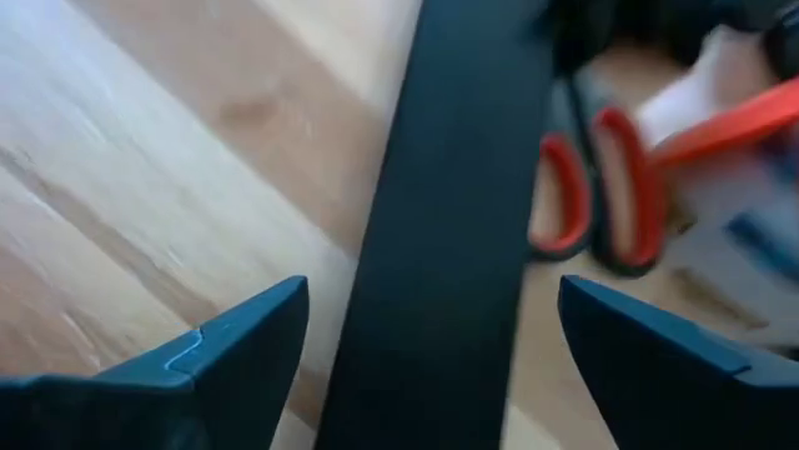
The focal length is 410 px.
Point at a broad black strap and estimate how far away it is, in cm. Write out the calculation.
Pixel: (450, 188)
Edges: (371, 217), (524, 238)
Span in the image = sqrt((524 - 371)^2 + (238 - 217)^2) = 154 px
True span ≈ 5.2 cm
Distance = focal length * true span / span in the image = 410 * 5.2 / 154 = 13.8 cm
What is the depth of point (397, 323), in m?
0.120
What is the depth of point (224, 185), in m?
0.121
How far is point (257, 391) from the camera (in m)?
0.075
